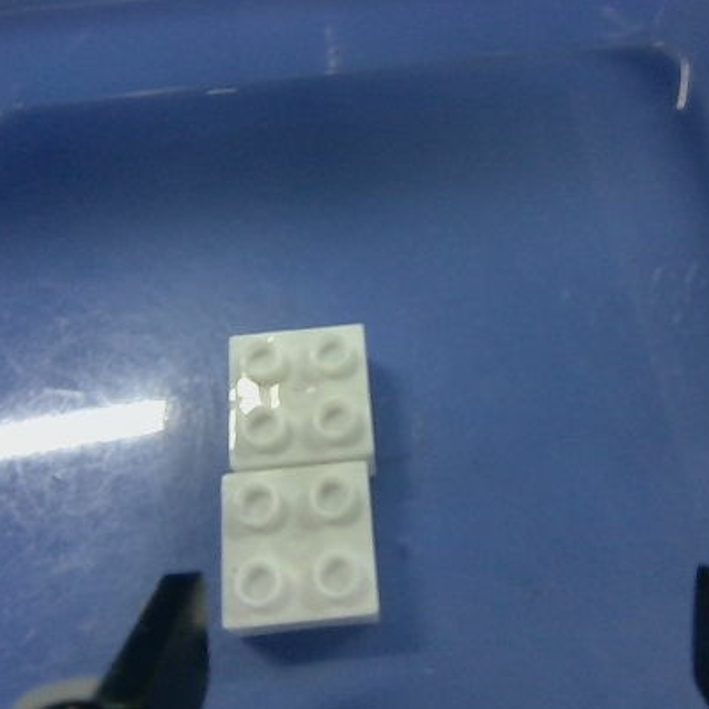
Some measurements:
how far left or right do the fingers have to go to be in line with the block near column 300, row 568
Close to 3.0 centimeters to the left.
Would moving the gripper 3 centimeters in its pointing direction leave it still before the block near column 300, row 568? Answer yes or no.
No.
